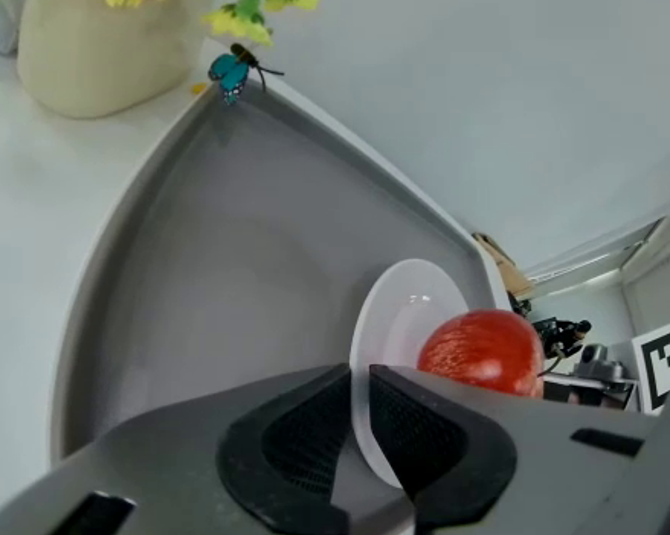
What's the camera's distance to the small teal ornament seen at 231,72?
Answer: about 8.2 centimetres
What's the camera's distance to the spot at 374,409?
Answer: about 9.8 centimetres
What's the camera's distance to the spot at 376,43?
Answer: about 23.3 centimetres
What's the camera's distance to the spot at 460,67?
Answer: about 25.2 centimetres
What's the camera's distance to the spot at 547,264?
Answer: about 116.9 centimetres
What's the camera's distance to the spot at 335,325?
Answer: about 12.8 centimetres
